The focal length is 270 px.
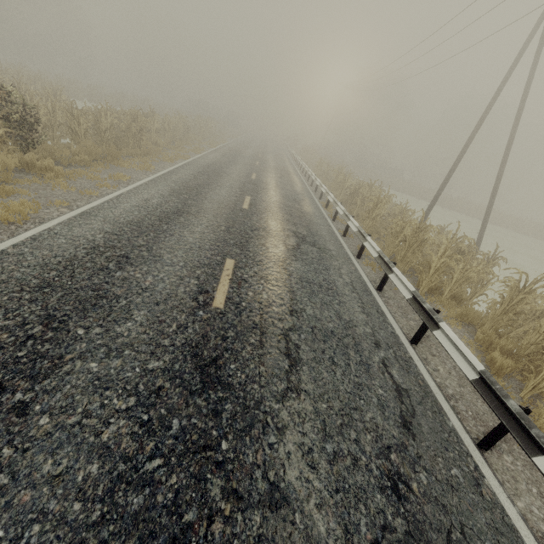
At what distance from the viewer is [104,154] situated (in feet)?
35.4

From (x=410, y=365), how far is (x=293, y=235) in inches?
200

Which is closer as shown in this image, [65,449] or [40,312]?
[65,449]

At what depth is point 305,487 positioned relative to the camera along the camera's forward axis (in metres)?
2.51

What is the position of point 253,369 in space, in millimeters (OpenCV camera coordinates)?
(-236, 1258, 3516)

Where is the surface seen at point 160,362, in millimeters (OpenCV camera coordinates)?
(-1323, 1071, 3219)

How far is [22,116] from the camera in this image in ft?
28.2

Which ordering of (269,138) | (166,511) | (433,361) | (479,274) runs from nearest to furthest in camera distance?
(166,511) < (433,361) < (479,274) < (269,138)

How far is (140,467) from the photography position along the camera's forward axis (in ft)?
7.48

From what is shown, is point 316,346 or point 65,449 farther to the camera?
point 316,346

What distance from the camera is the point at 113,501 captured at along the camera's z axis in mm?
2059

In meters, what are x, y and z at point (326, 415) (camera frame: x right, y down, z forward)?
(0.65, 1.71, 3.24)

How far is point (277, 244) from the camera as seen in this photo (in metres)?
7.48

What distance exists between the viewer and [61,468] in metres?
2.14

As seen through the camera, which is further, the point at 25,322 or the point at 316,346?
the point at 316,346

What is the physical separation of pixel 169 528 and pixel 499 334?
7.99m

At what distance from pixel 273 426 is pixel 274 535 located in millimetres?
881

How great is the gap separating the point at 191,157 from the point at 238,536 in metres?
17.1

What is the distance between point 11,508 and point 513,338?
973 cm

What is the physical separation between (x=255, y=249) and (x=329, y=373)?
3.74 m

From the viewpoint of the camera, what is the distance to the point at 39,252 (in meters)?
4.50

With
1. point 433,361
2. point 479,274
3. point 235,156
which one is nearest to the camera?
point 433,361

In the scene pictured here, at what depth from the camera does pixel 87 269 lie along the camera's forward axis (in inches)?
173
